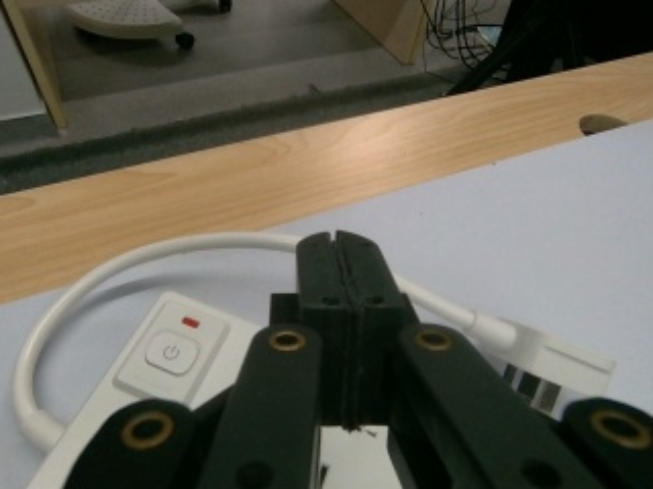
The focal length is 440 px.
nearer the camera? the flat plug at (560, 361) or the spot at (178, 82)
flat plug at (560, 361)

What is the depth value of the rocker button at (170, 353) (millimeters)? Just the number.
158

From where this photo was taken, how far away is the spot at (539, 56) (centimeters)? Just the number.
134.4

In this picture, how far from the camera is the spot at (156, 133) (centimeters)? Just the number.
126.2

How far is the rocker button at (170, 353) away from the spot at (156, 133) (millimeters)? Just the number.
1245

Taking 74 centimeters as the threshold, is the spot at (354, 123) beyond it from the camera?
no

